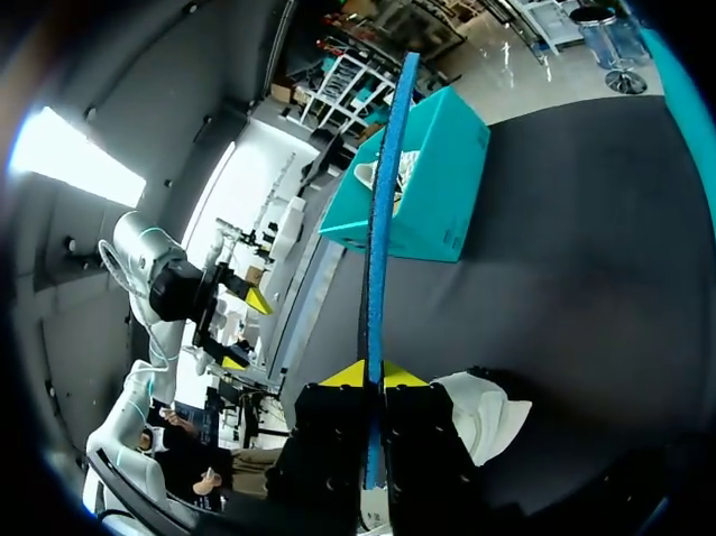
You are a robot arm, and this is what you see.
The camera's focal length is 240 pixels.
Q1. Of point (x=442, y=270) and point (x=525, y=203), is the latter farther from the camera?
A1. no

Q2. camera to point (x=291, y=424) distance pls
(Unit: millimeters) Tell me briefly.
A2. 657 mm, roughly.

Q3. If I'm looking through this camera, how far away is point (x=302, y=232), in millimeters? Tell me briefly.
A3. 1705 mm.

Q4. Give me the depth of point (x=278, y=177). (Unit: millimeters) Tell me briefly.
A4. Approximately 3618 mm.

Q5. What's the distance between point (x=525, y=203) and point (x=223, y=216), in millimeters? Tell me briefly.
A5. It comes to 4775 mm.

